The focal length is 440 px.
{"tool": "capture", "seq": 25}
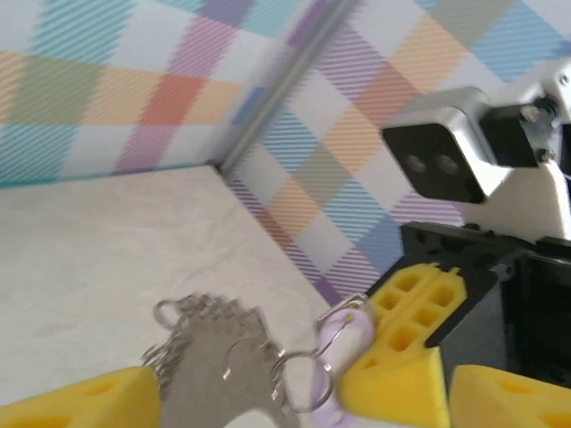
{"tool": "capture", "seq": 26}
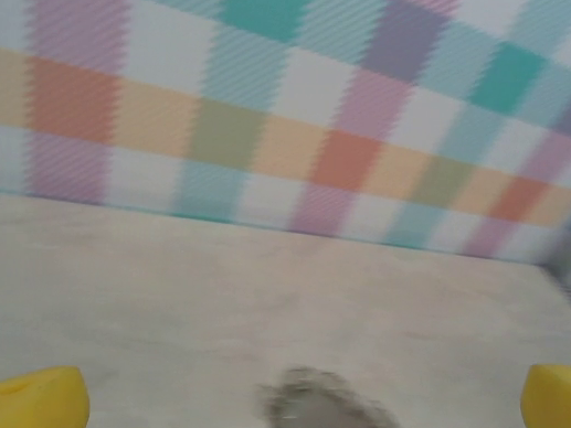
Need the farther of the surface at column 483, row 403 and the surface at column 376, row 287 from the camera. surface at column 376, row 287
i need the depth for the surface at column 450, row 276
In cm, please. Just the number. 71.0
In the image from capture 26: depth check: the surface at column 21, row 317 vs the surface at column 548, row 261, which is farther surface at column 548, row 261
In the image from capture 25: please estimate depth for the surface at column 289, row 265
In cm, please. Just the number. 75.1
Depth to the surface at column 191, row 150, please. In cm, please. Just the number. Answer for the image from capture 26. 56.1
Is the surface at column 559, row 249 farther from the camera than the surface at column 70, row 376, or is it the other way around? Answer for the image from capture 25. surface at column 70, row 376
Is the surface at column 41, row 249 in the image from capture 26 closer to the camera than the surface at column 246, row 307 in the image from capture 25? yes
